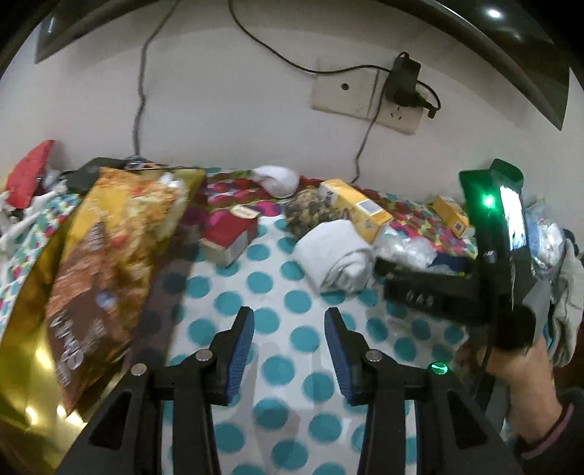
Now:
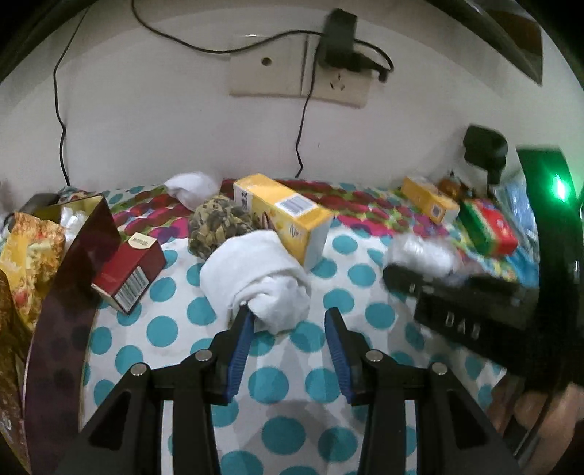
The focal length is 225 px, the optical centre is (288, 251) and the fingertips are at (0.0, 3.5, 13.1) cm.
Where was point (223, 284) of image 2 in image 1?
[322, 253]
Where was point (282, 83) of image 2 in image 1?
[354, 106]
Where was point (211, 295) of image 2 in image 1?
[308, 261]
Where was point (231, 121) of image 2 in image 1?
[309, 129]
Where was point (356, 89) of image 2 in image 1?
[409, 120]
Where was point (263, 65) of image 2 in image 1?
[342, 89]
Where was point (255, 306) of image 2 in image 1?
[351, 270]
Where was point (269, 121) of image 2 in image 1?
[339, 135]
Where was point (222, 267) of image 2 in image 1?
[319, 241]
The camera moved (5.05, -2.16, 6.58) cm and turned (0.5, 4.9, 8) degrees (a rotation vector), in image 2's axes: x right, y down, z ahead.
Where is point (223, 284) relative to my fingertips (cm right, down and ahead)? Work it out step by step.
In image 1: (322, 253)
Lens distortion: small
Without the rotation = (322, 253) rotated by (-0.5, -4.9, -8) degrees = (303, 252)
Parallax in x = 303 - 223 = 80 px
Pixels from centre = 303 - 288 = 15 px
Depth = (focal length · move right - pixels from centre · move ahead) / parallax = (225 · 5.05 - 15 · 6.58) / 80 = (1136.25 - 98.7) / 80 = 1037.55 / 80 = 13.0 cm
Right of the camera ≈ -3.9 cm
Down from the camera ≈ 2.0 cm
From the fingertips = (right, down, depth) - fingertips = (-3.9, 2.0, 13.0) - (0.0, 3.5, 13.1) = (-3.9, -1.5, -0.1) cm
Between the fingers? maybe
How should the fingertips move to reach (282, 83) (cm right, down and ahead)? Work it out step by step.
In image 1: (354, 106)
Lens distortion: too large to triangulate
Depth by eye ≈ 20.7 cm
Right of the camera ≈ -0.7 cm
Down from the camera ≈ -19.5 cm
From the fingertips = (right, down, depth) - fingertips = (-0.7, -19.5, 20.7) - (0.0, 3.5, 13.1) = (-0.7, -23.0, 7.6) cm
Between the fingers? no
